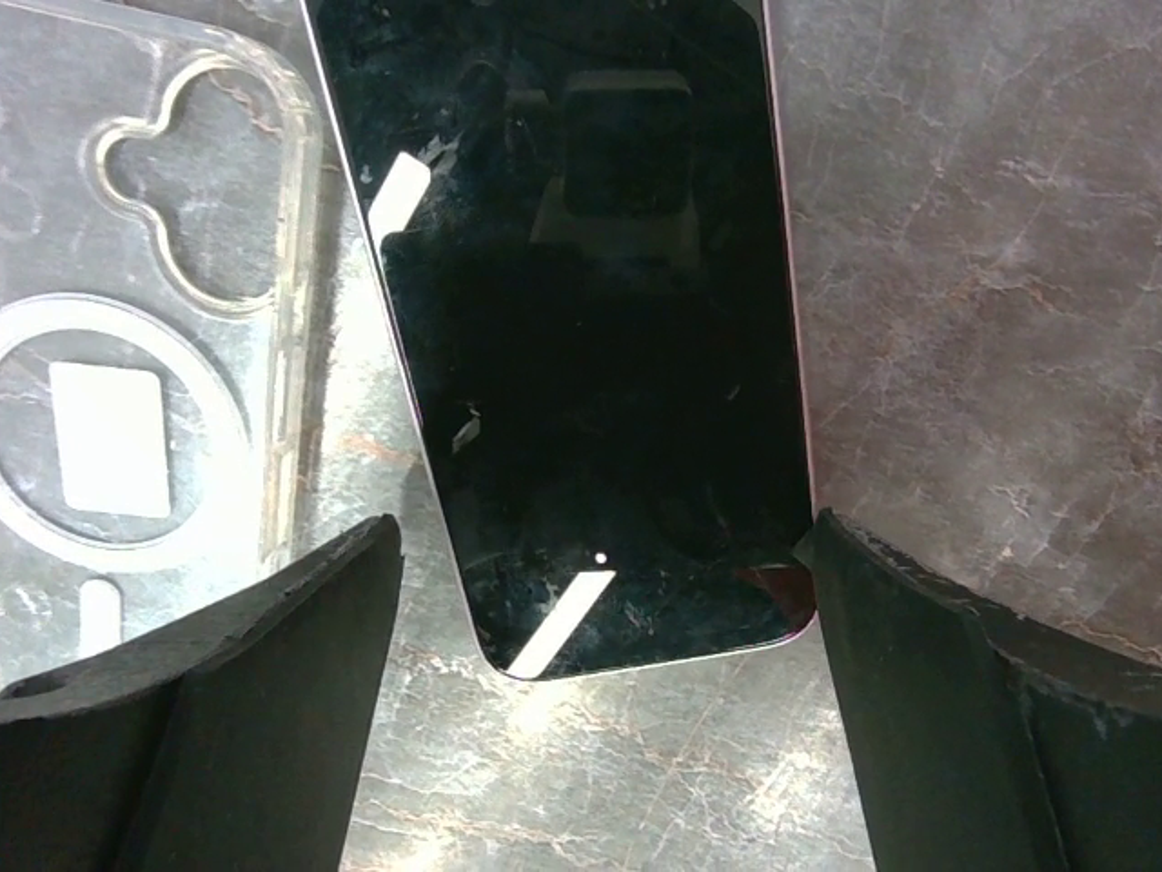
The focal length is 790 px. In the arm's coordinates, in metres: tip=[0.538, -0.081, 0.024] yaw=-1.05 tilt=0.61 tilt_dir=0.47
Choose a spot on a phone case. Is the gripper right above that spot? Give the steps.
Phone case: at (82, 355)
Spot straight below the gripper: (607, 525)
Offset right in the image ≈ -0.098 m
Offset up in the image ≈ 0.034 m
Image right, in the arm's axes = (cos(yaw), sin(yaw)) = (cos(-1.05), sin(-1.05)) = (0.498, -0.867)
Image up, in the arm's axes = (-sin(yaw), cos(yaw)) = (0.867, 0.498)
Move = offset right · image right + offset up · image up = -0.098 · (0.498, -0.867) + 0.034 · (0.867, 0.498) = (-0.019, 0.102) m
Target = tip + move = (0.538, -0.081) + (-0.019, 0.102) = (0.519, 0.021) m
Distance to move = √((-0.019)² + 0.102²) = 0.104 m
Lined up (within 0.02 m)? 0.104 ≥ 0.02, so no
